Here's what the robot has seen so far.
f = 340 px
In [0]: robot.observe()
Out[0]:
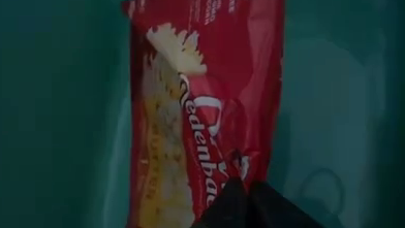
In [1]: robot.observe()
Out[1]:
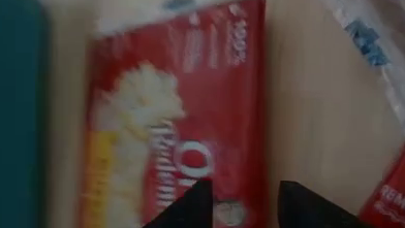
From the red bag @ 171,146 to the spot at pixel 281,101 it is 2.0 in.
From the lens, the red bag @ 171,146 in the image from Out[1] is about 5.8 in away.
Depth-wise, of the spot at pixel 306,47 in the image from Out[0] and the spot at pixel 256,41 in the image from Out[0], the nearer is the spot at pixel 256,41 in the image from Out[0].
